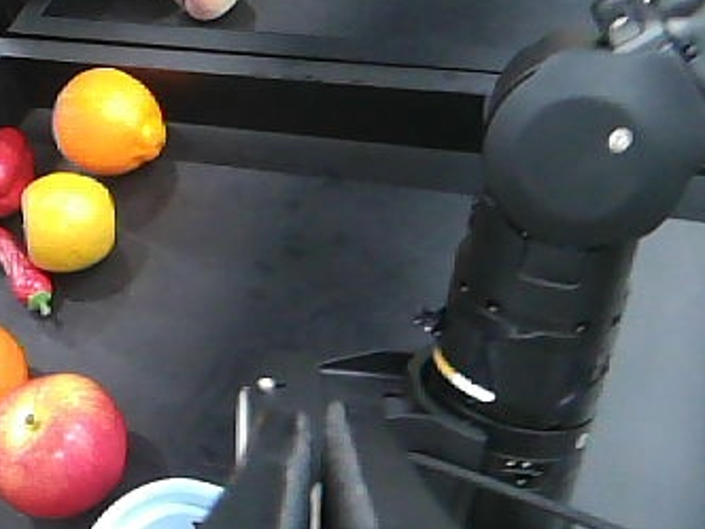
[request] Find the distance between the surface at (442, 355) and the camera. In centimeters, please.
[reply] 36.9
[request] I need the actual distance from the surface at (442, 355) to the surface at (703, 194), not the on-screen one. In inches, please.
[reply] 19.6
